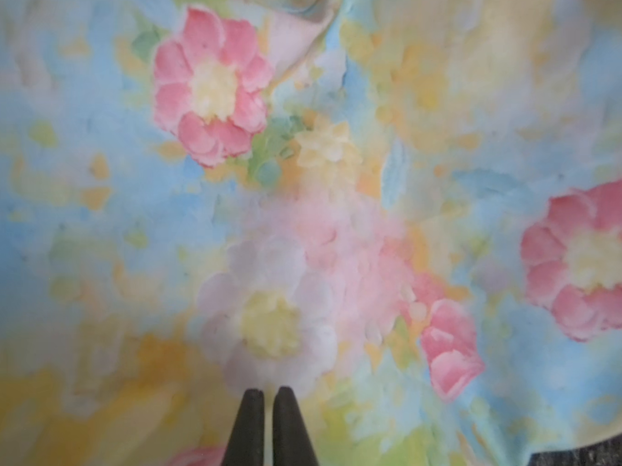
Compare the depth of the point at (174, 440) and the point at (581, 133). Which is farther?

point at (581, 133)

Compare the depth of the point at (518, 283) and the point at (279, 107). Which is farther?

point at (518, 283)

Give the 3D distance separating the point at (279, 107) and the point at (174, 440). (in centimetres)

10.8

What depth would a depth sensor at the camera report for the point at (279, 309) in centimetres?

10.7

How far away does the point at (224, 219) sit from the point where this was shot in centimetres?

10.5

